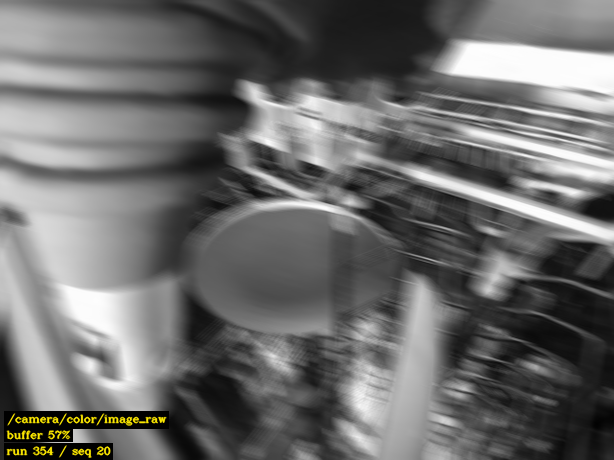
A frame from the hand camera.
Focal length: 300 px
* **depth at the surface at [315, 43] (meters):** 0.063
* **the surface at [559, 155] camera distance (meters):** 0.140
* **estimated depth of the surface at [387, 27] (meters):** 0.063
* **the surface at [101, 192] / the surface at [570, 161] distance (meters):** 0.182
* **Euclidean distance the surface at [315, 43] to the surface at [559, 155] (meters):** 0.142
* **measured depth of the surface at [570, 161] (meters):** 0.136
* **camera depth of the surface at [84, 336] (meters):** 0.072
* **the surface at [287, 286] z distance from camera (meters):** 0.348
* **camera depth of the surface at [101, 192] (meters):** 0.051
